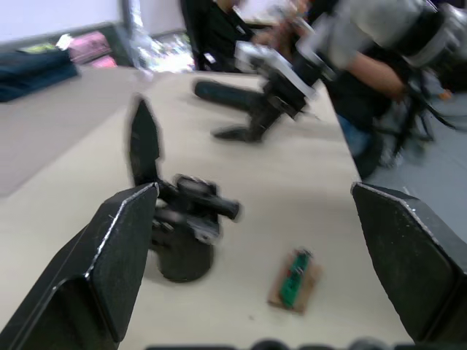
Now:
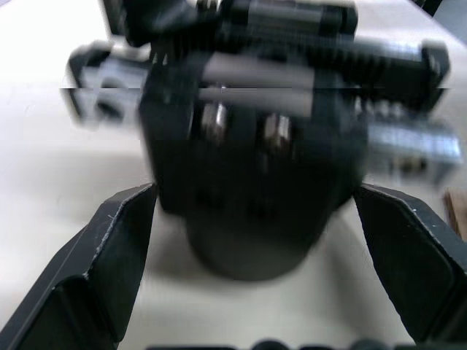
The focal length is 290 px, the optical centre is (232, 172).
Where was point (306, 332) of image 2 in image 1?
[191, 305]
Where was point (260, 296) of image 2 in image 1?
[179, 292]
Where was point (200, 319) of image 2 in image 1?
[152, 296]
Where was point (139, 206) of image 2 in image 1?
on the gripper
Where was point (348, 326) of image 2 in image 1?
[207, 305]
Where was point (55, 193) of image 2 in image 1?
hidden
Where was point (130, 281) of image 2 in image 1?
on the gripper
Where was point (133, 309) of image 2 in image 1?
on the gripper
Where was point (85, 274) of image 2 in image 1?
on the gripper
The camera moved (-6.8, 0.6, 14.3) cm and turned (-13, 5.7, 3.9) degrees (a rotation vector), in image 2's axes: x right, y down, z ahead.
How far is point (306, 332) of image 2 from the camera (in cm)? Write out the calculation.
In image 1: (191, 305)
Lens distortion: small
Without the rotation = (191, 305) rotated by (13, -5.7, -3.9) degrees = (172, 236)
Shift in x = 172 - 306 = -134 px
Pixels from centre = 172 - 232 = -60 px
Depth = (focal length · move right - pixels from centre · move ahead) / shift = (290 · (-6.8) - (-60) · 14.3) / (-134) = (-1972 - (-858)) / (-134) = -1114 / (-134) = 8.3 cm
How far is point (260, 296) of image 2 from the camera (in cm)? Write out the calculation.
In image 1: (179, 292)
Lens distortion: small
Without the rotation = (179, 292) rotated by (13, -5.7, -3.9) degrees = (159, 226)
Shift in x = 159 - 260 = -101 px
Pixels from centre = 159 - 232 = -73 px
Depth = (focal length · move right - pixels from centre · move ahead) / shift = (290 · (-6.8) - (-73) · 14.3) / (-101) = (-1972 - (-1043.9)) / (-101) = -928.1 / (-101) = 9.2 cm
